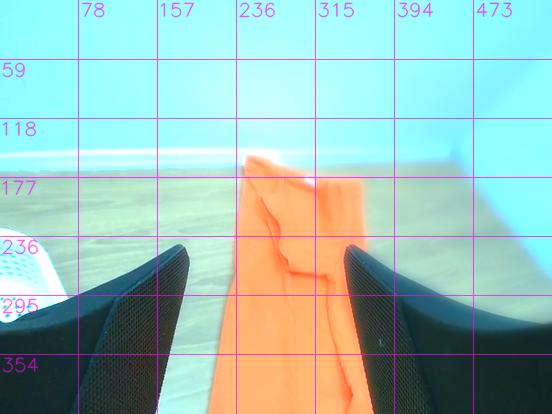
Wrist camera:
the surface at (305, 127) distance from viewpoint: 70 centimetres.
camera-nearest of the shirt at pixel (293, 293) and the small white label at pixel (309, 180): The shirt.
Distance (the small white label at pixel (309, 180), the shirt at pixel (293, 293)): 24 centimetres.
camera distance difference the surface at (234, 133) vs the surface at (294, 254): 9 centimetres.
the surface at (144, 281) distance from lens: 10 centimetres.
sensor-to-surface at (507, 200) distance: 82 centimetres.
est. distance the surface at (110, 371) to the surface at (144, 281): 3 centimetres.
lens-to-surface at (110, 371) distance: 8 centimetres.
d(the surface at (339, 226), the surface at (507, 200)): 50 centimetres.
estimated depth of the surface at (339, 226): 62 centimetres.
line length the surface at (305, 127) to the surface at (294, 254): 28 centimetres.
